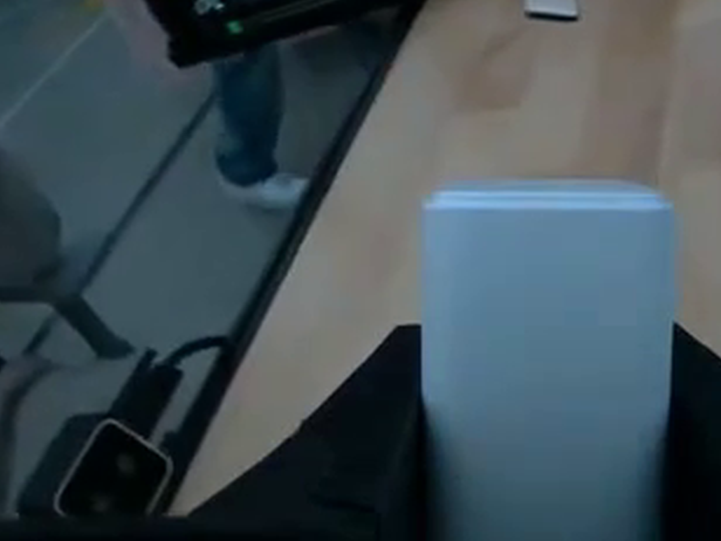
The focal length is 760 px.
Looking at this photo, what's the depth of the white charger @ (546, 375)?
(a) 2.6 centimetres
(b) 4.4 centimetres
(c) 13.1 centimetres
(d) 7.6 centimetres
d
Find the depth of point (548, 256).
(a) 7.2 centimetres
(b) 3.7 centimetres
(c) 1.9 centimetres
a
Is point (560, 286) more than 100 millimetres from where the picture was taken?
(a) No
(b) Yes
a
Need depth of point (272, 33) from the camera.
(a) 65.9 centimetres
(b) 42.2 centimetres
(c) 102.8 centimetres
a
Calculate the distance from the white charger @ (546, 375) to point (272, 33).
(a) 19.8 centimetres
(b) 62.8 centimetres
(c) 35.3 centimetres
b
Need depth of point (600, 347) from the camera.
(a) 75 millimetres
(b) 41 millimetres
a
